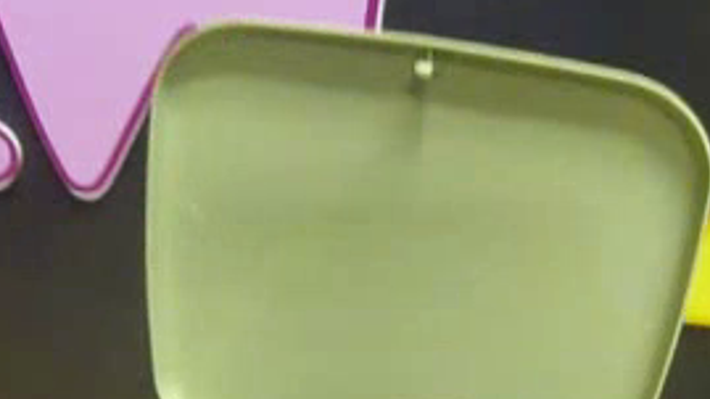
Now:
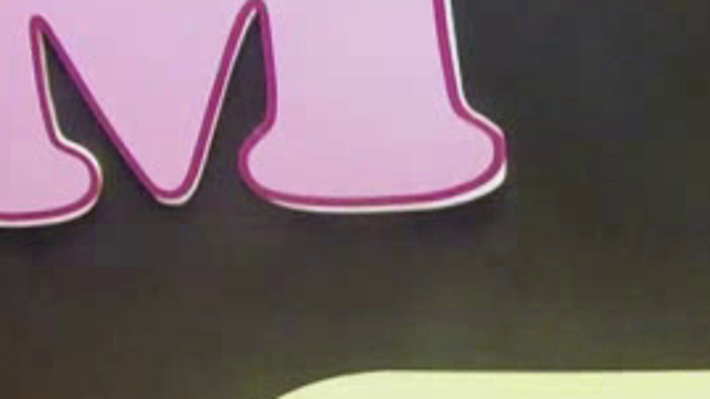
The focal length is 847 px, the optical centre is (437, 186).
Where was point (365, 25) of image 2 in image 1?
hidden
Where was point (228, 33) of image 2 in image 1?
[161, 52]
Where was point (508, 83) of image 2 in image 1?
hidden
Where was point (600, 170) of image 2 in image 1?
hidden
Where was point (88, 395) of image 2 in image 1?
out of view
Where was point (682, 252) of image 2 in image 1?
hidden
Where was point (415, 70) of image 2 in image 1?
hidden
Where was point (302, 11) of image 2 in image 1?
hidden
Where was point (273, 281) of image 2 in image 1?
hidden
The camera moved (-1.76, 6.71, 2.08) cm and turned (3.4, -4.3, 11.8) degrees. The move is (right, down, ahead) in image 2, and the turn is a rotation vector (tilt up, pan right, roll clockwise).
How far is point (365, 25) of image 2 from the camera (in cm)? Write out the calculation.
Match in image 1: hidden, so can't triangulate
Depth by eye ≈ 43.6 cm
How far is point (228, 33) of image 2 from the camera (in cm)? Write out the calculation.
Match in image 1: (161, 52)
Lens distortion: too large to triangulate
Depth by eye ≈ 44.1 cm
